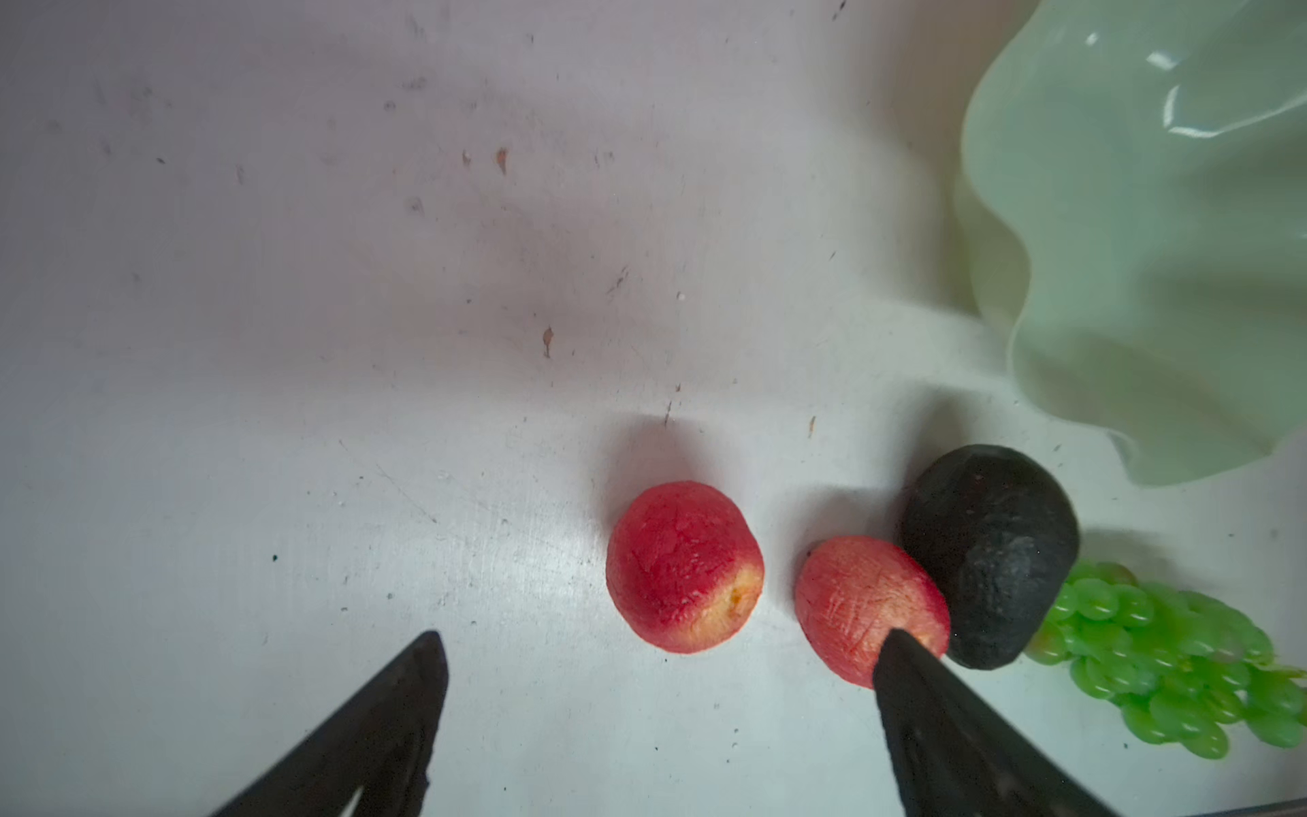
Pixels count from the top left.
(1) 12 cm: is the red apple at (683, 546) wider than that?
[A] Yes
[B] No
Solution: [B]
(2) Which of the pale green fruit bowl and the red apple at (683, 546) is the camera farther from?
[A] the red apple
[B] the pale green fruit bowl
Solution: [B]
